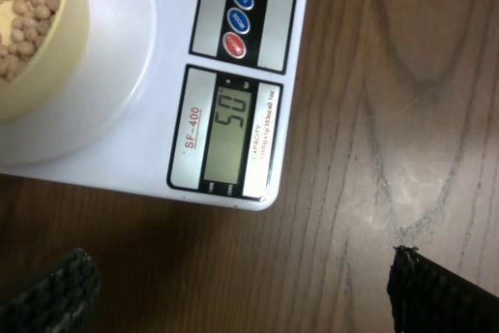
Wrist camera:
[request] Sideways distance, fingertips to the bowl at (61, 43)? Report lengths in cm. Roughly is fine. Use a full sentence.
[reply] The arm's lateral step to align the jaws with the bowl at (61, 43) is 7 cm left.
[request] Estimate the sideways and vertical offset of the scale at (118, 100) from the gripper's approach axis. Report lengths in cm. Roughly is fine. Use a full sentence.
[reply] To line the gripper up with the scale at (118, 100) in its own frame, it should move 6 cm left and 3 cm up.
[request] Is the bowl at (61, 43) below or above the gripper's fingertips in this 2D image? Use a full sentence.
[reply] The bowl at (61, 43) appears above the gripper's fingertips in the 2D image.
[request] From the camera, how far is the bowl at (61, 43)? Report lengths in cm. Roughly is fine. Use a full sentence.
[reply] The bowl at (61, 43) lies at roughly 12 cm from the camera.
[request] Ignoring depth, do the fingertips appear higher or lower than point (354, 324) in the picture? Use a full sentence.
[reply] In the picture, the fingertips appear higher than point (354, 324).
